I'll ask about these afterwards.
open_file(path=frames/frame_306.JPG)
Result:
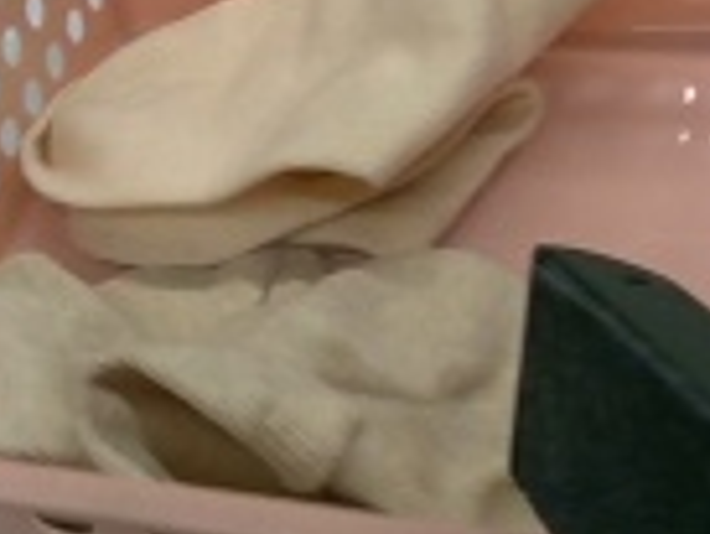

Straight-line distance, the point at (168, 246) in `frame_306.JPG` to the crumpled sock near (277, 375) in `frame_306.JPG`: 59 millimetres.
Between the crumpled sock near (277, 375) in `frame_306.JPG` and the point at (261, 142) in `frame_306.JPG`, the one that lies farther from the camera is the point at (261, 142) in `frame_306.JPG`.
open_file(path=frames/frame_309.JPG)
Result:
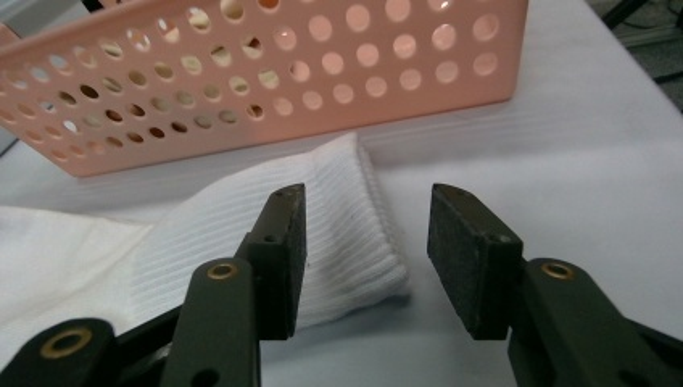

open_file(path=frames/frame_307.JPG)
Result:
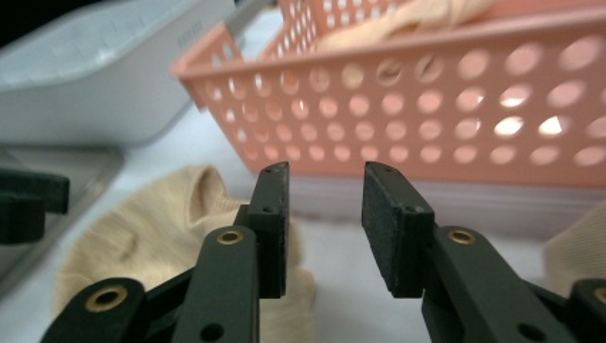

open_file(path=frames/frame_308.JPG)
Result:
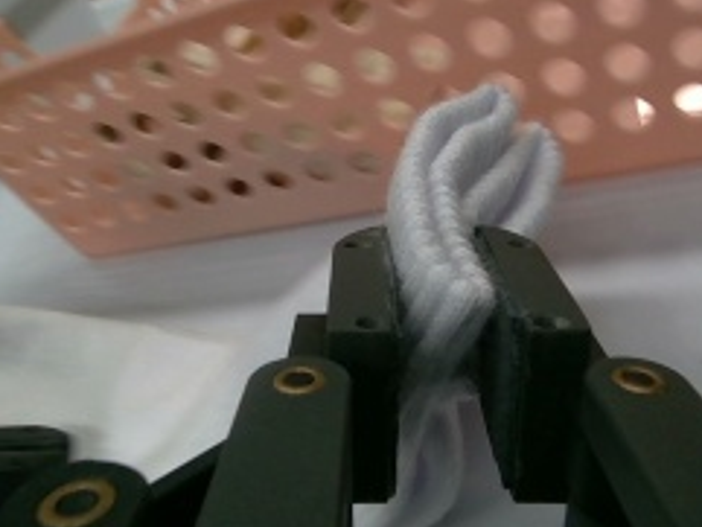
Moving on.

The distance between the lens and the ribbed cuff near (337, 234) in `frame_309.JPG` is 107 millimetres.
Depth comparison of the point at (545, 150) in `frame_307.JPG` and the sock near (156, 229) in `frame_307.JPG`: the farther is the sock near (156, 229) in `frame_307.JPG`.
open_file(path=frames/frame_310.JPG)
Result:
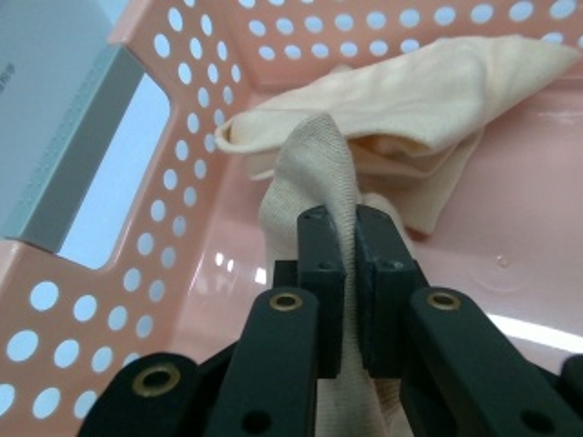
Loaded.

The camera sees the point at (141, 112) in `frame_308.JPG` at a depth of 189 millimetres.
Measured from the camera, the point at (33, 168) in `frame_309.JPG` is 262 millimetres away.
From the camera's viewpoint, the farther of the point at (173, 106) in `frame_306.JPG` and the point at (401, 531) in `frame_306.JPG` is the point at (173, 106) in `frame_306.JPG`.
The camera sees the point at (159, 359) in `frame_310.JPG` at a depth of 63 millimetres.
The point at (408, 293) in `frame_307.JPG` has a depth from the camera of 76 millimetres.
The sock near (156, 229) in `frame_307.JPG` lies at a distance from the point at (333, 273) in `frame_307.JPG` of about 98 millimetres.
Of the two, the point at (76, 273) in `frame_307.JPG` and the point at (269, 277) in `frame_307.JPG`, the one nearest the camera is the point at (269, 277) in `frame_307.JPG`.
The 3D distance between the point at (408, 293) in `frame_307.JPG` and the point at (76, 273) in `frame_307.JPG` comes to 169 millimetres.
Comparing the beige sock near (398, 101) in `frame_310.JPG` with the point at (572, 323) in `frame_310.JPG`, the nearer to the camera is the point at (572, 323) in `frame_310.JPG`.
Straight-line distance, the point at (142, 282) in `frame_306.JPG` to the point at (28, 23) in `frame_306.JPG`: 73 millimetres.
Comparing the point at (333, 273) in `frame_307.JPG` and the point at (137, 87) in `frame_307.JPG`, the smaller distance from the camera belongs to the point at (333, 273) in `frame_307.JPG`.
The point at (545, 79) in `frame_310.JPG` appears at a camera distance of 159 millimetres.
